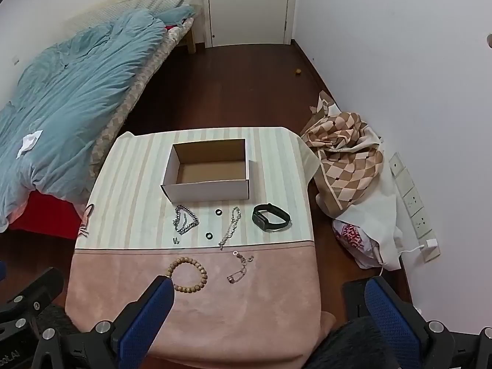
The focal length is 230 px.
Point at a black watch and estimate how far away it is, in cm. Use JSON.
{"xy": [260, 219], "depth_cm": 44.3}
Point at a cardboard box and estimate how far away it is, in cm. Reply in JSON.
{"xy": [210, 170], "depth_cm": 53.0}
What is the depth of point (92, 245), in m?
0.417
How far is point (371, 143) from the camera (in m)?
0.805
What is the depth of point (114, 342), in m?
0.056
